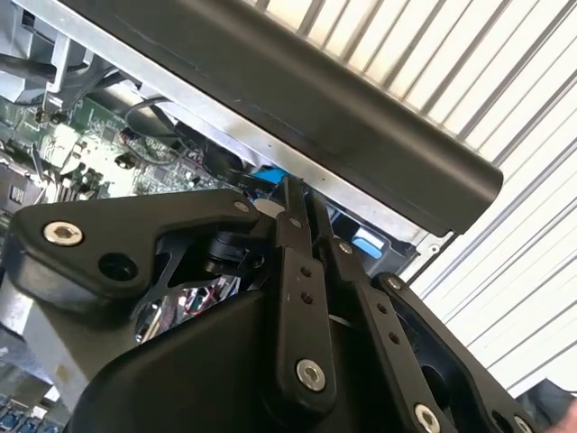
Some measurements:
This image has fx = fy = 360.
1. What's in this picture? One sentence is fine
A black gripper with silver screws reaches toward the inside of an electronics chassis with green circuit boards, a metal edge and some blue parts, next to a bright slatted surface.
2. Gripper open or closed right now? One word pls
Closed
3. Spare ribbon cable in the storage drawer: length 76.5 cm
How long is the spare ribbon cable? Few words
76.5 cm long
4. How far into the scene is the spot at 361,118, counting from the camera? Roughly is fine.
148 mm
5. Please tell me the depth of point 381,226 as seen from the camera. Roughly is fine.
166 mm
